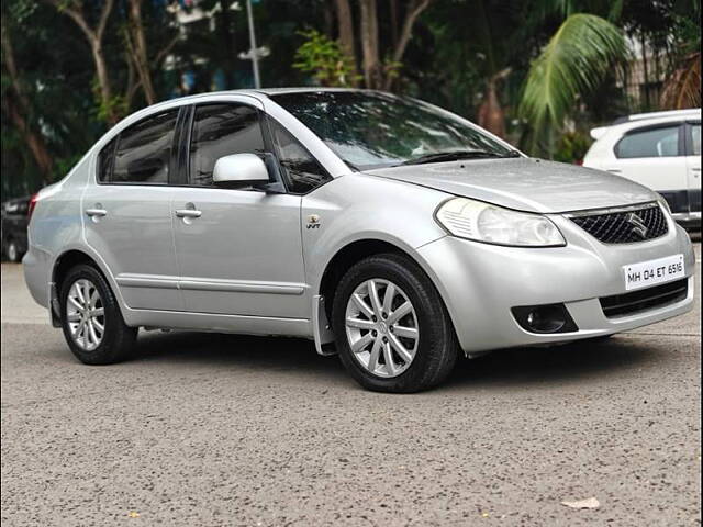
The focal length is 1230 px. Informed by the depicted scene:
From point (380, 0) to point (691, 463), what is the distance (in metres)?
18.7

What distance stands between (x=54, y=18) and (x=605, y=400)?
24898 mm

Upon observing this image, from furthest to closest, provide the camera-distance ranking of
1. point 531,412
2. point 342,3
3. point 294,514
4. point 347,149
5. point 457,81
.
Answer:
point 457,81 → point 342,3 → point 347,149 → point 531,412 → point 294,514

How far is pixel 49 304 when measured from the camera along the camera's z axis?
8648 millimetres

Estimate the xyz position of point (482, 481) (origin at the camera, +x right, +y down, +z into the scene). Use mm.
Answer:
(494, 821, 4645)

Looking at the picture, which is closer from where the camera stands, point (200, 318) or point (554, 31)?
point (200, 318)

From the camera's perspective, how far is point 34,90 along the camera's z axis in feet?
96.5

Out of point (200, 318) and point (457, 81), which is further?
point (457, 81)

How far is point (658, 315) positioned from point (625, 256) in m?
0.46

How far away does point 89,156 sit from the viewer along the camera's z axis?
8492 millimetres

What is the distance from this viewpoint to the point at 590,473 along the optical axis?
15.1 feet

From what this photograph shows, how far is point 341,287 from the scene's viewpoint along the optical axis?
6375mm

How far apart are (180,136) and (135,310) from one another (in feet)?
3.80

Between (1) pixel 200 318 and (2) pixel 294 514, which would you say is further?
(1) pixel 200 318

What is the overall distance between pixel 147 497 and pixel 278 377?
7.94 ft

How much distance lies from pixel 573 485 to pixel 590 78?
14.4 metres

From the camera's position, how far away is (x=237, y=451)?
5.53 meters

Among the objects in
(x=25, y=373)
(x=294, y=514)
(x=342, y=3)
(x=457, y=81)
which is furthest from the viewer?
(x=457, y=81)

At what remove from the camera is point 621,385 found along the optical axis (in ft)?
19.9

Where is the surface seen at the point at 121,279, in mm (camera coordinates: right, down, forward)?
(-1478, 102, 7922)

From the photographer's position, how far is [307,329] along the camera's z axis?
6.70 m

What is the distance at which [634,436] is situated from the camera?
5062mm

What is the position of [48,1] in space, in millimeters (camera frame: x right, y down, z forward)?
(-5784, -5007, 23578)
